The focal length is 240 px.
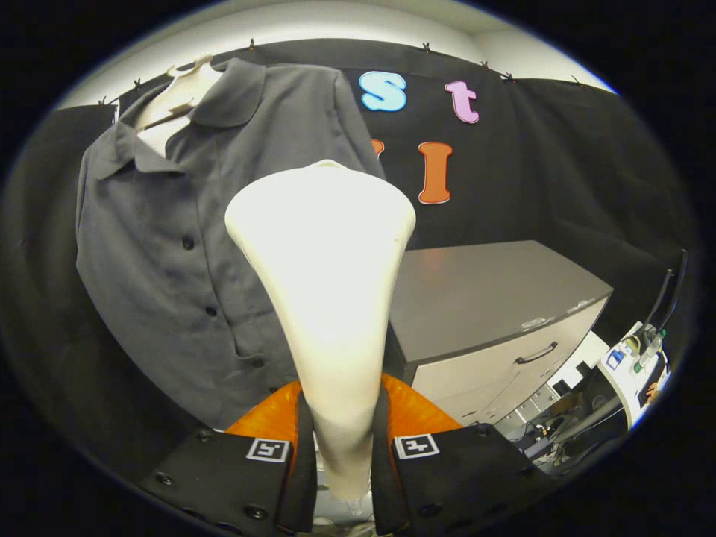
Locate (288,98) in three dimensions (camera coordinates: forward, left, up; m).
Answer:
(0.203, 0.077, 0.232)

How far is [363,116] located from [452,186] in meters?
0.57

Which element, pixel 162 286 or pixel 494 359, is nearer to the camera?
pixel 162 286

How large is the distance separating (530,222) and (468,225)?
45.0cm

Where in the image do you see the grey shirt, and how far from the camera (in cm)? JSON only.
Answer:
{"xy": [172, 246], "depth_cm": 22.0}

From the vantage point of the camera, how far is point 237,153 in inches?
8.32

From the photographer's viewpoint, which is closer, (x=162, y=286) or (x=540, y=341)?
(x=162, y=286)

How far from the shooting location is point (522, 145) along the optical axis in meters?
0.97

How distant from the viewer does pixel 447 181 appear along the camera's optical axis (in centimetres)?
104.3

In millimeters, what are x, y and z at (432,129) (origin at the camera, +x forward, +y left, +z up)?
(885, -354, 734)

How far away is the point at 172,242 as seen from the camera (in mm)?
218

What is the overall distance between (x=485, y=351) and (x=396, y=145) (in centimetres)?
93.4

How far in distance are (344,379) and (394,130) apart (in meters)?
1.05

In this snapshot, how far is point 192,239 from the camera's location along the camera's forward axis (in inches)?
9.00

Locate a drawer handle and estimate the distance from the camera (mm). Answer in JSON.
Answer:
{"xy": [537, 355], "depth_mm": 353}

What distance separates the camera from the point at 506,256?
563mm

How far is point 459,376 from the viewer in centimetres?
31.0

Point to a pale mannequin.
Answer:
[180, 94]

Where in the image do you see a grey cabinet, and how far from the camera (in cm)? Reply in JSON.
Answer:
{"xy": [494, 297], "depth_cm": 39.8}

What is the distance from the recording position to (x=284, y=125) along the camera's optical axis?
0.22 m
